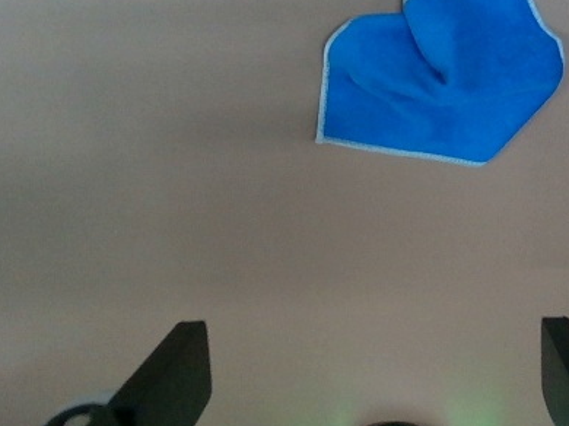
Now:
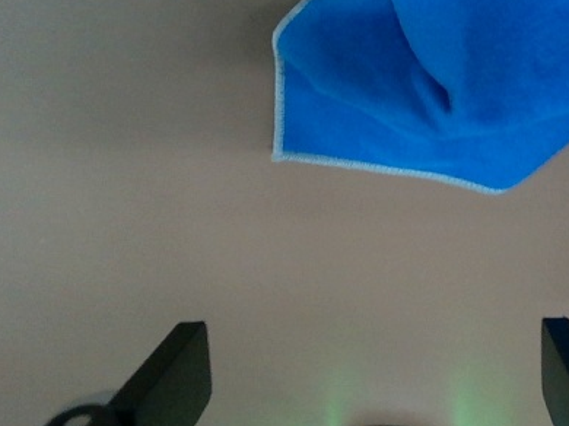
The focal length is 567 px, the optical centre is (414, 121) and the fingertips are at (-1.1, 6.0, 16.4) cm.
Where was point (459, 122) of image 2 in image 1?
[452, 90]
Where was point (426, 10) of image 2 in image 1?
[429, 21]
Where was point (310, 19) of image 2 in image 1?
[352, 32]
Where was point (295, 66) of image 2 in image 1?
[340, 65]
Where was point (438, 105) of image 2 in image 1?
[437, 82]
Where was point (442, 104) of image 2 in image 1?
[440, 81]
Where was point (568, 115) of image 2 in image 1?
[523, 94]
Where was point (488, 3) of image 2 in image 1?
[467, 19]
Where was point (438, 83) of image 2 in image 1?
[436, 70]
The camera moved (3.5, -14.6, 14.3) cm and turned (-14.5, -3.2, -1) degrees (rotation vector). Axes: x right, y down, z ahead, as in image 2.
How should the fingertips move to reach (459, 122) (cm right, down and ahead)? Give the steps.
Same point in image 1: (452, 90)
Lens distortion: small
With the camera's turn undone = (452, 90) rotated by (14.5, 3.2, 1) degrees = (489, -59)
Shift in y = -59 - 122 = -181 px
Pixels from centre = -59 - 121 = -180 px
Depth = (focal length · move down - pixels from centre · move ahead) / shift = (567 · (-14.6) - (-180) · 14.3) / (-181) = (-8278.2 - (-2574)) / (-181) = -5704.2 / (-181) = 31.5 cm
Right of the camera = (x - centre x) · depth / focal length = (459 - 414) · 31.5 / 567 = 2.5 cm
Down from the camera = (y - centre y) · depth / focal length = (122 - 121) · 31.5 / 567 = 0.1 cm
From the fingertips = (right, down, depth) - fingertips = (2.5, 0.1, 31.5) - (-1.1, 6.0, 16.4) = (3.6, -5.9, 15.1) cm
Between the fingers? no
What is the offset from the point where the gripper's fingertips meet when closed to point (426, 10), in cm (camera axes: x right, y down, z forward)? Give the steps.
Same point in image 1: (429, 21)
Lens distortion: small
With the camera's turn undone = (429, 21) rotated by (14.5, 3.2, 1) degrees = (467, -137)
Shift in y = -137 - 10 = -147 px
Pixels from centre = -137 - 121 = -258 px
Depth = (focal length · move down - pixels from centre · move ahead) / shift = (567 · (-14.6) - (-258) · 14.3) / (-147) = (-8278.2 - (-3689.4)) / (-147) = -4588.8 / (-147) = 31.2 cm
Right of the camera = (x - centre x) · depth / focal length = (426 - 414) · 31.2 / 567 = 0.7 cm
Down from the camera = (y - centre y) · depth / focal length = (10 - 121) · 31.2 / 567 = -6.1 cm
From the fingertips = (right, down, depth) - fingertips = (0.7, -6.1, 31.2) - (-1.1, 6.0, 16.4) = (1.8, -12.1, 14.8) cm
Between the fingers? no
